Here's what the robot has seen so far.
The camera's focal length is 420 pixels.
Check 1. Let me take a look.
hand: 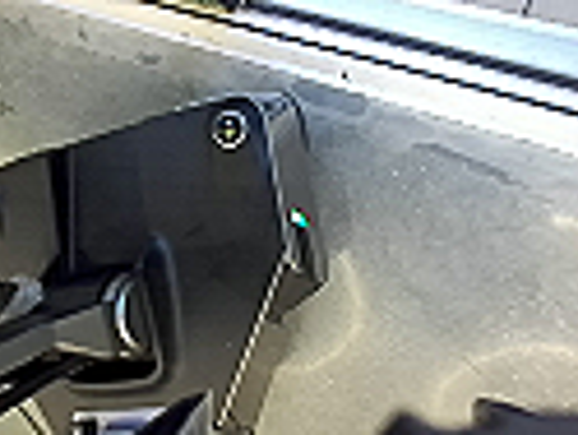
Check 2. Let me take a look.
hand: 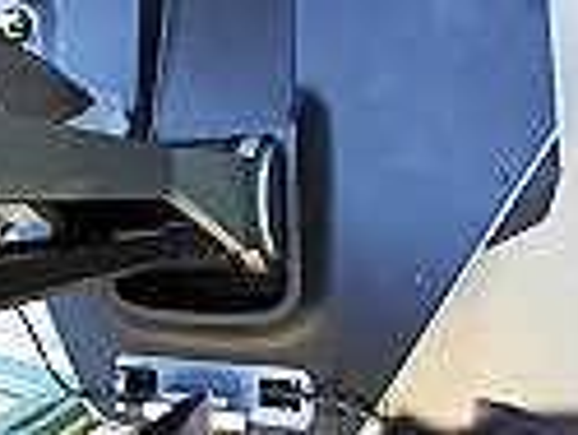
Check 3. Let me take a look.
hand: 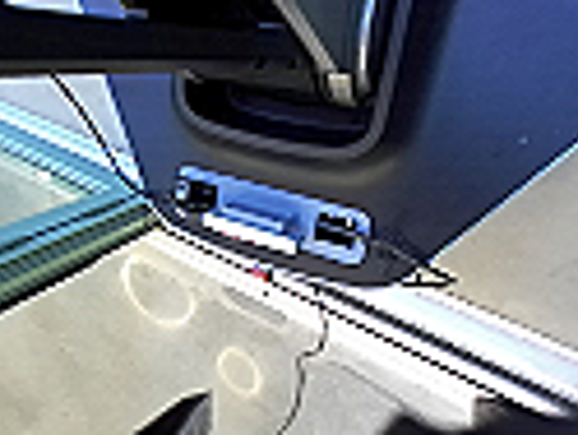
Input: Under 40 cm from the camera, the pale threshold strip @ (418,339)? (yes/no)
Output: no
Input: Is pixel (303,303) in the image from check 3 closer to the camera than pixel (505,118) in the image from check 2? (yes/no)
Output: no
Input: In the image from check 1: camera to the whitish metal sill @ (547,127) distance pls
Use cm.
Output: 71.5
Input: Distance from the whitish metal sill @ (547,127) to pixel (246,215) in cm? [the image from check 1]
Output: 53.9
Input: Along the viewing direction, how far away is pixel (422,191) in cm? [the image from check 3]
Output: 36.7
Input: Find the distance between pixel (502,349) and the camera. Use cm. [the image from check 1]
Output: 79.2
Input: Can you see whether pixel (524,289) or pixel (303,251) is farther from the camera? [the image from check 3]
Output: pixel (524,289)
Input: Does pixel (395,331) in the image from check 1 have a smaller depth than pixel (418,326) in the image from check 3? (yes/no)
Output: no
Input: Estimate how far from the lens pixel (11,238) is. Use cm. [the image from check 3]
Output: 71.4
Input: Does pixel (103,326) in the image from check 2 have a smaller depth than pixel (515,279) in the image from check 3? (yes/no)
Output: yes
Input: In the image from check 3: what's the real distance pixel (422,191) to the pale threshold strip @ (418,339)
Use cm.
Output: 41.7
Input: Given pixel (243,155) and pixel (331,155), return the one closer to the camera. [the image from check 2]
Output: pixel (243,155)
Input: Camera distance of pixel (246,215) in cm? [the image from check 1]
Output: 58.6
